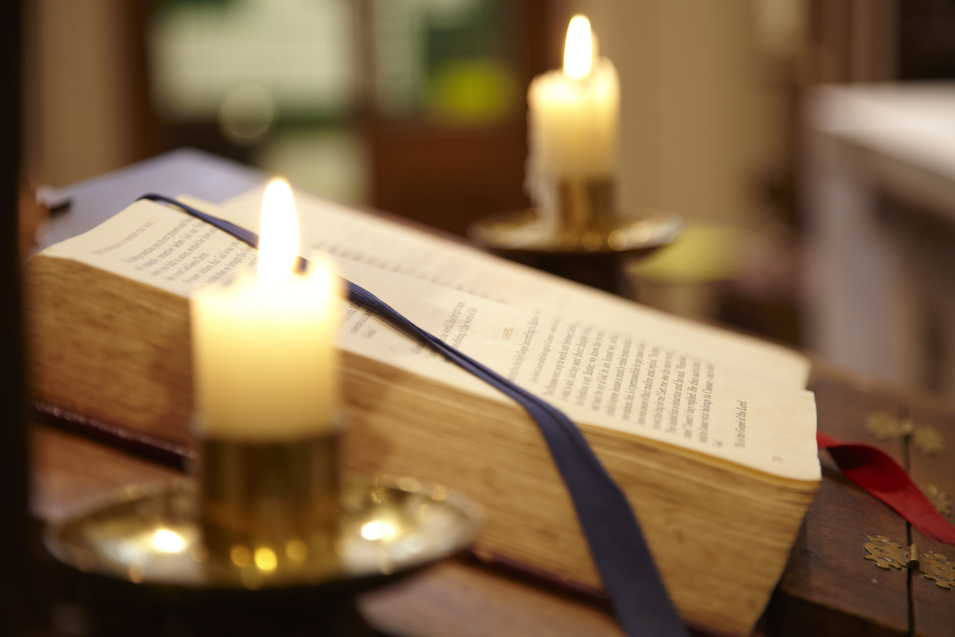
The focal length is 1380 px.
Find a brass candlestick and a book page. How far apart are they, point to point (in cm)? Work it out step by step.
Brass candlestick: pixel (579, 232), depth ≈ 78.7 cm
Book page: pixel (505, 344), depth ≈ 55.5 cm
Difference in the image plane ≈ 7.5 cm
Depth difference = 78.7 − 55.5 = 23.2 cm
Distance = √(difference in the image plane² + depth difference²) = √(7.5² + 23.2²) = 24.4 cm
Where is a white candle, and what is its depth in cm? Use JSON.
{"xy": [267, 342], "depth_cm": 43.2}
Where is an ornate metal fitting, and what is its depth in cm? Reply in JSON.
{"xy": [904, 429], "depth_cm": 72.5}
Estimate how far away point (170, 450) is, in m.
0.537
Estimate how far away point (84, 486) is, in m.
0.516
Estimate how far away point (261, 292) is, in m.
0.431
